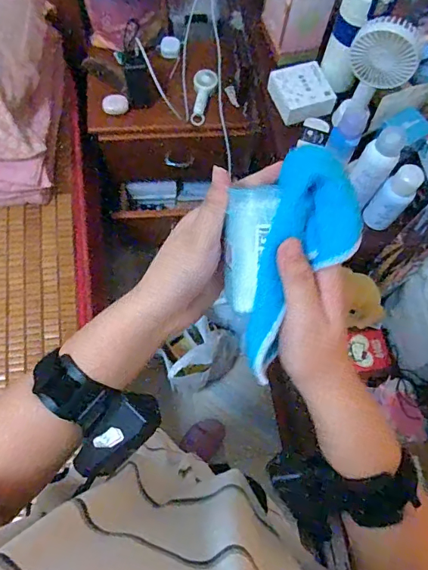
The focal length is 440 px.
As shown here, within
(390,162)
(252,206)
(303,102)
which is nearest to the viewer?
(252,206)

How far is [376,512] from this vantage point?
30.4 centimetres

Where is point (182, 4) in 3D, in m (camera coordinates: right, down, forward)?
(-0.081, -0.722, 1.131)

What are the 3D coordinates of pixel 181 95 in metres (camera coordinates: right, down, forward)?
(-0.085, -0.499, 1.158)

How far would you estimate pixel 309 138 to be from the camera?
795 mm

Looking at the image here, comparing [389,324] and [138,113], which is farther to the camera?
[138,113]

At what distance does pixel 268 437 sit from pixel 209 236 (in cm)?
16.1

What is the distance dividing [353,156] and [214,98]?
21.90 inches

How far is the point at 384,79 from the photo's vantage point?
68.6 cm

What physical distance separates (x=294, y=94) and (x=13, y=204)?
0.643m

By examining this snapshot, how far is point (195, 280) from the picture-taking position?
312 mm

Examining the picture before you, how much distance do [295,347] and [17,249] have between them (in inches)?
32.63

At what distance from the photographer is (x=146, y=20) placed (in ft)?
3.601

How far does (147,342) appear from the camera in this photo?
32.4 centimetres

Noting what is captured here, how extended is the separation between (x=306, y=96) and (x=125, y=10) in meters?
0.575

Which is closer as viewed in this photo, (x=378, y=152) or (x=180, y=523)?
(x=180, y=523)

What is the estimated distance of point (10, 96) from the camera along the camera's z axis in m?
0.892

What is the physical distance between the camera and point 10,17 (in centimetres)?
93.5

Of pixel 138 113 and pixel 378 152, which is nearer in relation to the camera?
pixel 378 152

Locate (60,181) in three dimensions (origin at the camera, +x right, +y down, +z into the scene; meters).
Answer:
(-0.353, -0.239, 1.012)

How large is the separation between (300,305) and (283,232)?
0.151ft

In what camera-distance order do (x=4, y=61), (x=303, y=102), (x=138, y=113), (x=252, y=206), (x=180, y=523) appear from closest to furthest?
(x=252, y=206) → (x=180, y=523) → (x=303, y=102) → (x=4, y=61) → (x=138, y=113)

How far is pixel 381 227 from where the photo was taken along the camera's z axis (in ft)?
2.386
